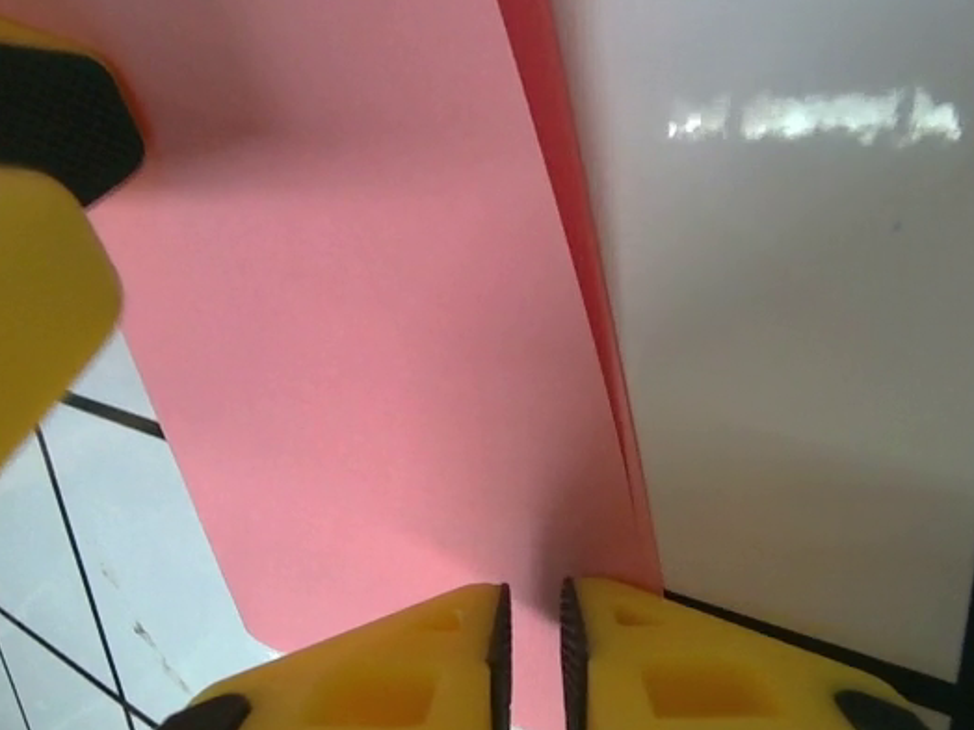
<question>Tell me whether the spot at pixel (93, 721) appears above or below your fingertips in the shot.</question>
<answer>In the shot, the spot at pixel (93, 721) is below the fingertips.</answer>
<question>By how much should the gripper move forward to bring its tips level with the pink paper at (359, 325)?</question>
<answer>Estimated 2 cm.</answer>
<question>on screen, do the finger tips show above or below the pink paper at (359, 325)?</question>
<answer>In the picture, the finger tips are below the pink paper at (359, 325).</answer>
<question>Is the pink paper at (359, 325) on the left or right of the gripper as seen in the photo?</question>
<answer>Going by the photo, left.</answer>
